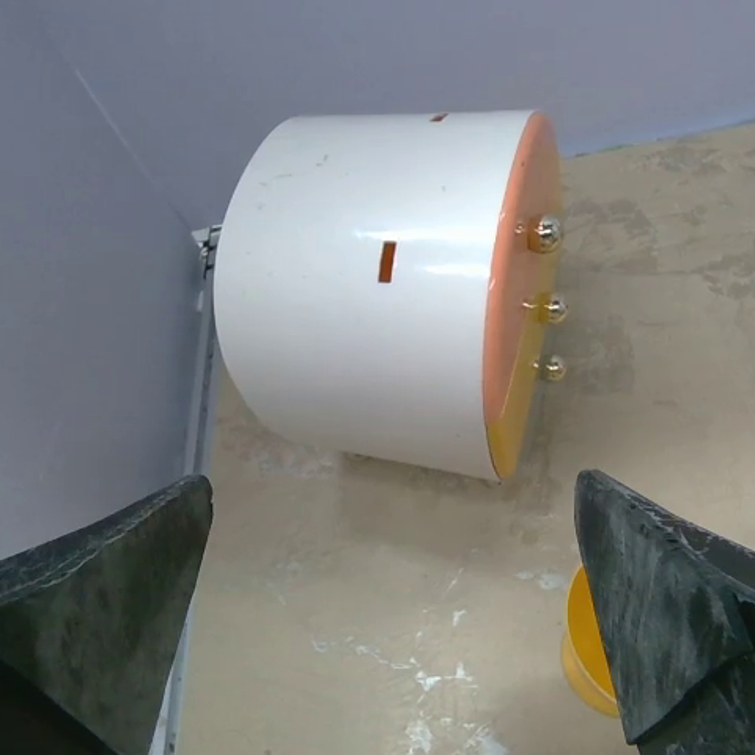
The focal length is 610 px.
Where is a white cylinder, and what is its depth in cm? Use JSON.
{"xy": [379, 279], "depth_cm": 32.1}
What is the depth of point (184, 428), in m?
0.628
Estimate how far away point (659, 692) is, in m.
0.098
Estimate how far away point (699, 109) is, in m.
0.657
